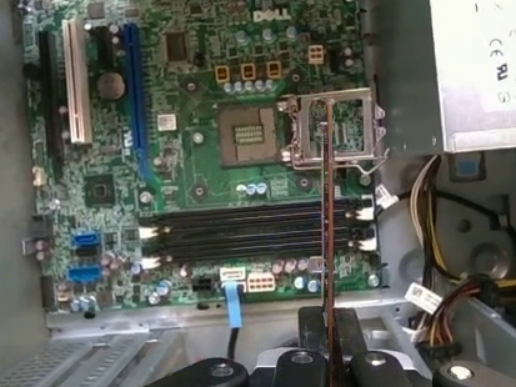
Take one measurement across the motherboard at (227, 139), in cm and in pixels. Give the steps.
Actual span ≈ 24.6 cm
Edge pixels: (33, 143), (379, 136)
Span in pixels = √((379 - 33)² + (143 - 136)²) = 346 px
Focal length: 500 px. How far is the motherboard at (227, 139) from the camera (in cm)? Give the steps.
Depth = focal length · actual span / span in pixels = 500 · 24.6 / 346 = 35.5 cm
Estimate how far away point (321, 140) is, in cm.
34.5
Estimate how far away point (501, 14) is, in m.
0.210
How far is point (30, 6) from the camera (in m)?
0.354
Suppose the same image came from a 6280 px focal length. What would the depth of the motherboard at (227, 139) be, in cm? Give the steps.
Depth = focal length · actual span / span in pixels = 6280 · 24.6 / 346 = 446.5 cm
